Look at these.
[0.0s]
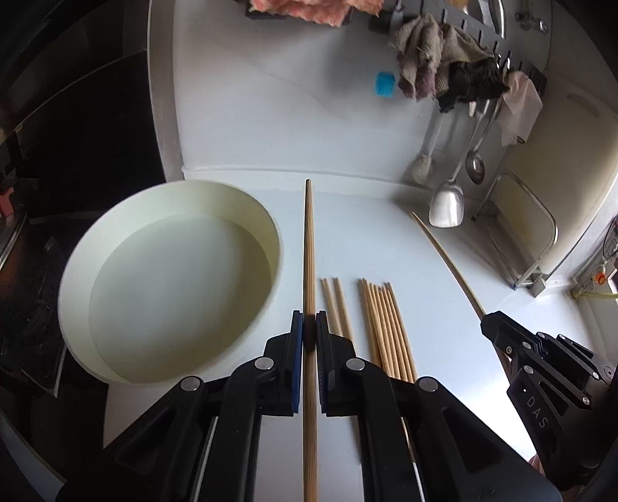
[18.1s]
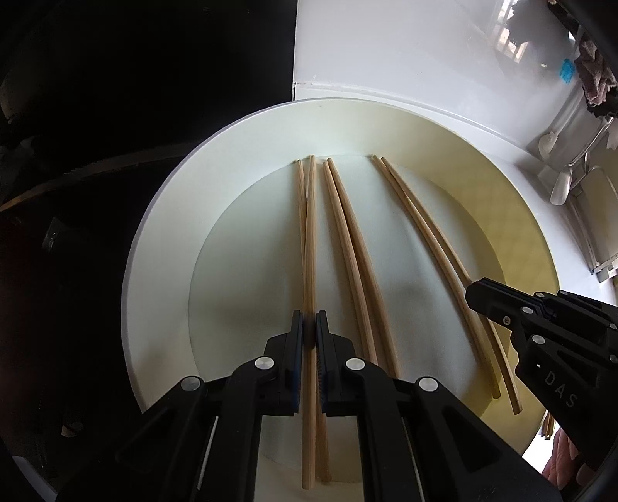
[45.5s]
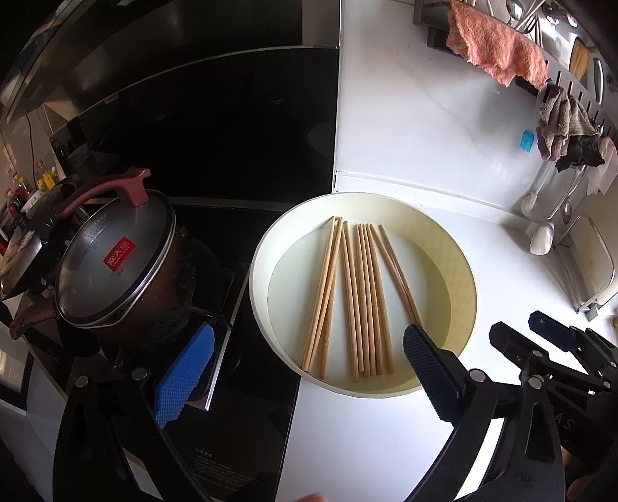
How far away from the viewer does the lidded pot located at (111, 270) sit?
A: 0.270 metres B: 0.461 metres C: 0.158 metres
C: 0.158 metres
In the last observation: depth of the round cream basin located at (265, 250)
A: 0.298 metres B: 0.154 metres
A: 0.298 metres
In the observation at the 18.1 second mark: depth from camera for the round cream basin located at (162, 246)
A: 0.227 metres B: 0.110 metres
B: 0.110 metres
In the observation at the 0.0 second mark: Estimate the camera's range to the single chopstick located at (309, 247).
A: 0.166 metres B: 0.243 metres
A: 0.166 metres
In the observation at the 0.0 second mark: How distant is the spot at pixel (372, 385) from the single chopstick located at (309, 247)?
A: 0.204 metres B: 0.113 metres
B: 0.113 metres
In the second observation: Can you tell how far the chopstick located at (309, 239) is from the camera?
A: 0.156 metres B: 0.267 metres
A: 0.156 metres
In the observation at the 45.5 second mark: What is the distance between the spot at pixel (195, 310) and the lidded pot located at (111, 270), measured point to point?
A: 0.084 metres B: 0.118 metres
B: 0.118 metres
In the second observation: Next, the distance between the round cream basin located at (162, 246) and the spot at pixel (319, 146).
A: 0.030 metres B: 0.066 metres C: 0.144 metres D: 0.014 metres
C: 0.144 metres
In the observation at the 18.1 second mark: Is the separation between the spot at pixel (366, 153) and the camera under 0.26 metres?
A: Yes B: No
A: Yes
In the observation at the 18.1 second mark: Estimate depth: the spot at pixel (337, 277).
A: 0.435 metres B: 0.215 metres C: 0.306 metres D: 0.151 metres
D: 0.151 metres
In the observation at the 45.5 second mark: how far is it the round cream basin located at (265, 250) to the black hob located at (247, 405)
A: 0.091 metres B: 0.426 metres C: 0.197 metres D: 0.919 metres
C: 0.197 metres
